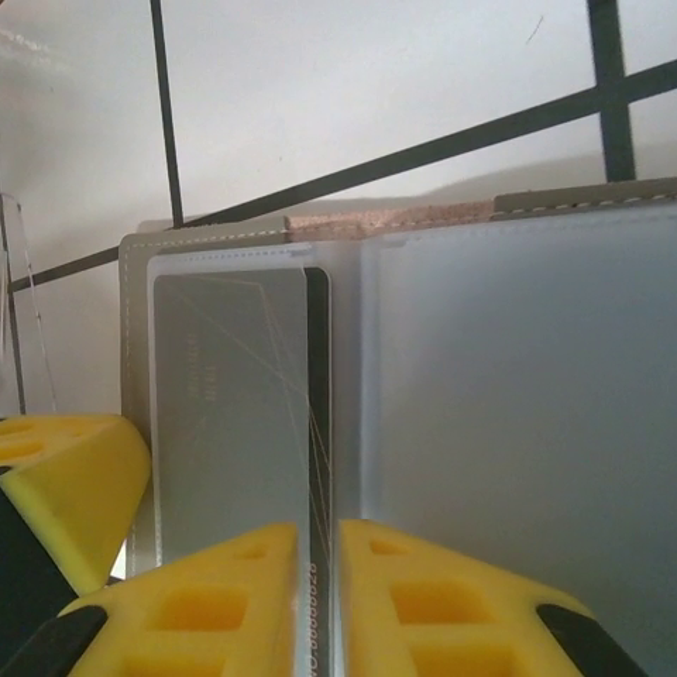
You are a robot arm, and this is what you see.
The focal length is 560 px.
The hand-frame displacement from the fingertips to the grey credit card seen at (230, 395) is 0.018 meters to the left, 0.011 meters up and 0.031 meters forward.
